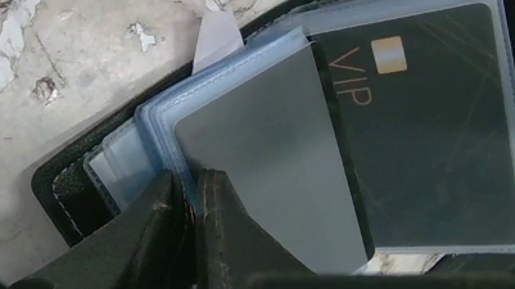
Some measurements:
The true width of the black card at <411, 66> is 4.7 cm.
